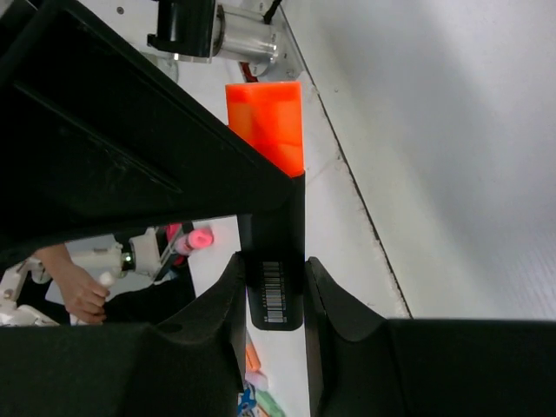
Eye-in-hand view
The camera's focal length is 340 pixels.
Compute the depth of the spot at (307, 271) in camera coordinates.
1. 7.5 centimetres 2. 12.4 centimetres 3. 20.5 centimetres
2
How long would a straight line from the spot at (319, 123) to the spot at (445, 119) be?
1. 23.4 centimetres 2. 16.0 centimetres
2
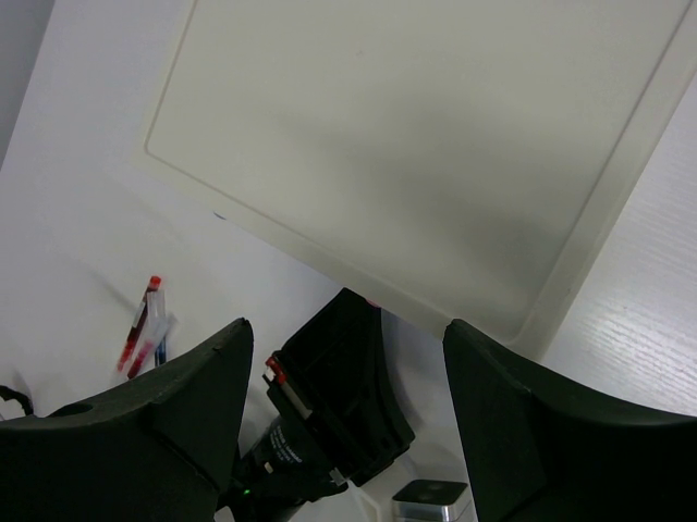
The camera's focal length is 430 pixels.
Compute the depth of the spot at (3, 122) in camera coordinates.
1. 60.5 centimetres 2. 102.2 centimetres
1
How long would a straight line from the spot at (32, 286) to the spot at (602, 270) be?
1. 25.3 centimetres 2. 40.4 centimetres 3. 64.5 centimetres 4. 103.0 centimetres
3
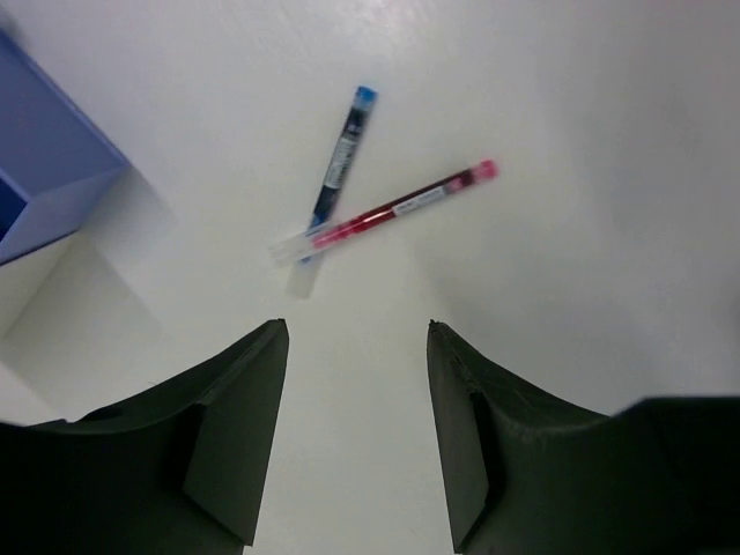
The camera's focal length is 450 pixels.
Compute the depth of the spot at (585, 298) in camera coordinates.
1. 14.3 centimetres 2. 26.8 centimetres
2
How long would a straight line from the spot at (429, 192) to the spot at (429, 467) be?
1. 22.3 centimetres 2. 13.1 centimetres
1
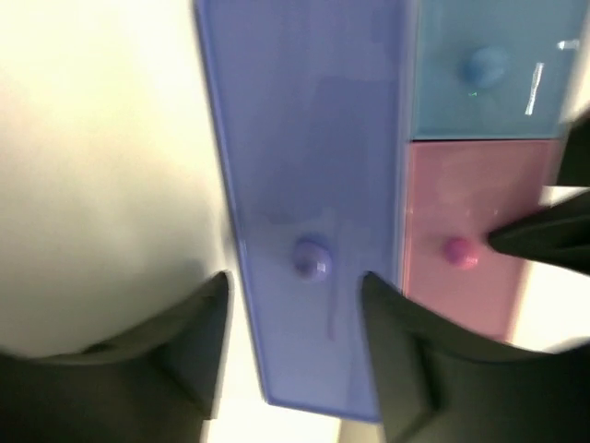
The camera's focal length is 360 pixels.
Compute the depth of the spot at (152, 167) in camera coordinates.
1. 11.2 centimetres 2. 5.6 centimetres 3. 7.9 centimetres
1
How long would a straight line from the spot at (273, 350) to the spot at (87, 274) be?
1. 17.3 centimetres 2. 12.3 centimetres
2
